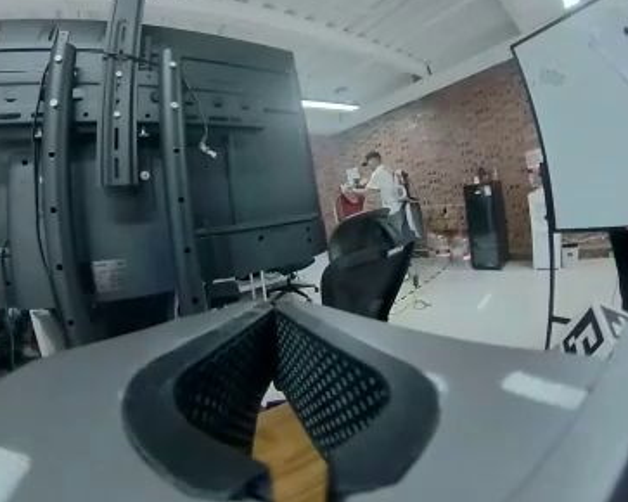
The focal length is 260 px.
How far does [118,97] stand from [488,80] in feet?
11.828

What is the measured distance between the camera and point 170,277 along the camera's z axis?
467 mm

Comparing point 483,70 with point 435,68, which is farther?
point 435,68

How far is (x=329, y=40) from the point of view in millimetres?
1911

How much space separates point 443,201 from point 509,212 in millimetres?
812

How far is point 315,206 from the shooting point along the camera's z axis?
733 mm

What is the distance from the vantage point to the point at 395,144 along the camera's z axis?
138.52 inches

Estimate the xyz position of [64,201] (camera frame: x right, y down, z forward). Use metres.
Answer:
(-0.367, -0.050, 0.281)

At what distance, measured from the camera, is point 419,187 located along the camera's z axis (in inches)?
134.31

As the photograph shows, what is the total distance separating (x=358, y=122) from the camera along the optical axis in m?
3.773

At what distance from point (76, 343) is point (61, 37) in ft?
1.968

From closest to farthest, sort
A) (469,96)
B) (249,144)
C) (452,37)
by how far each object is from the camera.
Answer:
(249,144) → (452,37) → (469,96)

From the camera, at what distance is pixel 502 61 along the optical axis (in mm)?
2188

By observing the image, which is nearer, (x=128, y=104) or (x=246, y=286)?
(x=128, y=104)

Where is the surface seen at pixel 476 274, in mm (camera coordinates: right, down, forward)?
(1831, 334, 2843)

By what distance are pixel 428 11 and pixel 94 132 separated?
2.926 meters

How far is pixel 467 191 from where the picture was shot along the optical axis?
276.5 centimetres

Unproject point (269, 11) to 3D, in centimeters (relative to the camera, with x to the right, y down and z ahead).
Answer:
(-32.0, -193.5, 151.8)

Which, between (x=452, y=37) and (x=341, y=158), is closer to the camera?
(x=452, y=37)

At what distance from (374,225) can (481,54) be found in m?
3.218

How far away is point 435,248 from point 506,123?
5.782ft

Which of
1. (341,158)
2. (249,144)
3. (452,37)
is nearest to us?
(249,144)

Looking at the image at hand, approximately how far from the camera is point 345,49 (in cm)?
209.0
